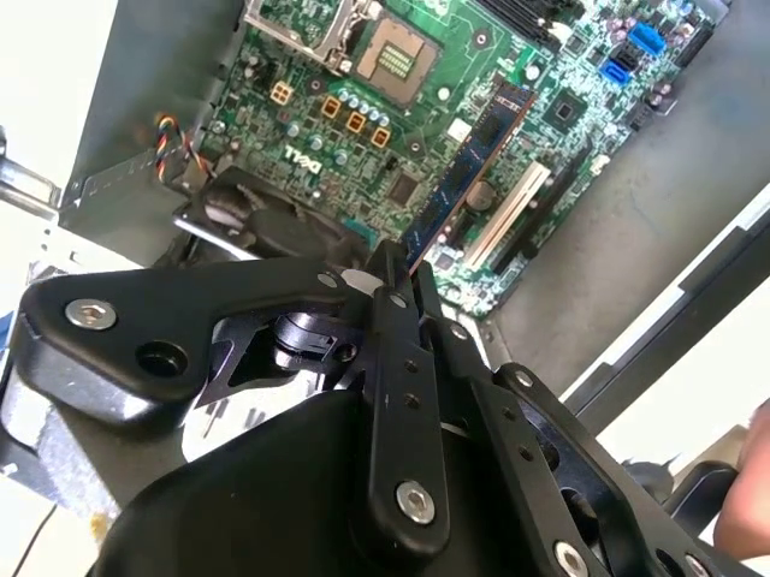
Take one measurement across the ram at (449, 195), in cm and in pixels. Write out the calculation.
True size ≈ 6.1 cm
Opposite edges: (406, 262), (519, 89)
Apparent size = √((519 − 406)² + (262 − 89)²) = 207 px
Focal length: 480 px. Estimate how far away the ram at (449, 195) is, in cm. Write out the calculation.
Depth = focal length × true size / apparent size = 480 × 6.1 / 207 = 14.1 cm
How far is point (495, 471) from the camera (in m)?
0.077
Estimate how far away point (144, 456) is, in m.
0.066
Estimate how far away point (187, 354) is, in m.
0.073
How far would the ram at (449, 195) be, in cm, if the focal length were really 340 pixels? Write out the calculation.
Depth = focal length × true size / apparent size = 340 × 6.1 / 207 = 10.0 cm
